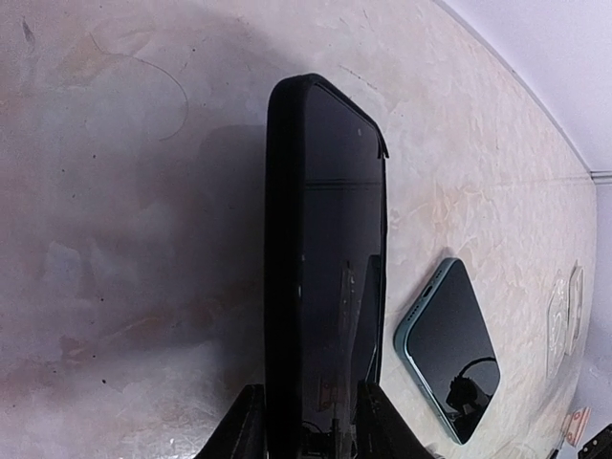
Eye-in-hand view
[request] What's the range from the camera to the spot at (537,113)? I need it in millimetres. Tell me briefly.
[reply] It's about 322 millimetres away.
[request] Please estimate how far the spot at (307,374) lies from the spot at (433,58). I need it in millimetres. Tell me briefly.
[reply] roughly 202 millimetres
[request] From this vantage point, how far off is the spot at (247,417)? I need it in millimetres. Tell me briefly.
[reply] Approximately 73 millimetres.
[request] From the camera, how far is the spot at (324,298)? I need it in millimetres. Tell me briefly.
[reply] Maybe 90 millimetres.
[request] How far does the spot at (318,323) lie from the point of view of this shot? I need it in millimetres. Tell me briefly.
[reply] It's about 87 millimetres away.
[request] how far apart the spot at (324,298) and the spot at (537,113)
I need it in millimetres. Tell me briefly.
[reply] It's about 390 millimetres.
[request] How far would I have to move to get from the spot at (457,149) to the spot at (318,323) in a straight line? I need it in millimetres. Tell me briefly.
[reply] 168 millimetres
